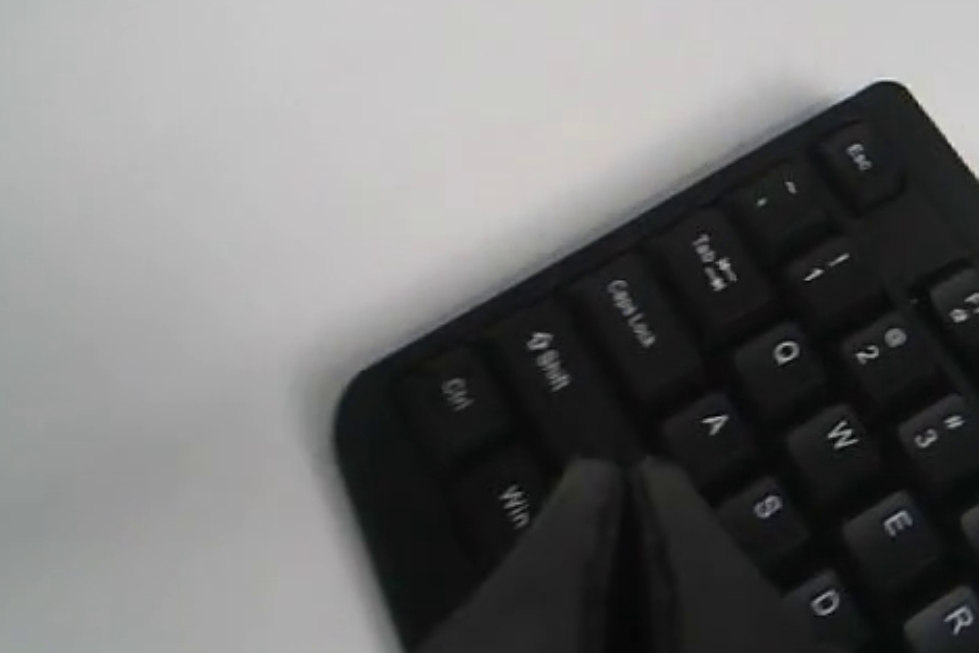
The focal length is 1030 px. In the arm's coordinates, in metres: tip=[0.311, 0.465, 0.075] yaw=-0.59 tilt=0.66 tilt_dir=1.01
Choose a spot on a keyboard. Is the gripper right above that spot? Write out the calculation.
Keyboard: at (825, 329)
Spot straight below the gripper: (620, 604)
Error right in the image ≈ 0.041 m
Error up in the image ≈ 0.053 m
Image right, in the arm's axes = (cos(yaw), sin(yaw)) = (cos(-0.59), sin(-0.59)) = (0.831, -0.556)
Image up, in the arm's axes = (-sin(yaw), cos(yaw)) = (0.556, 0.831)
Move = error right · image right + error up · image up = 0.041 · (0.831, -0.556) + 0.053 · (0.556, 0.831) = (0.064, 0.021) m
Target = tip + move = (0.311, 0.465) + (0.064, 0.021) = (0.375, 0.486) m
Distance to move = √(0.064² + 0.021²) = 0.067 m
Lined up (within 0.02 m)? 0.067 ≥ 0.02, so no
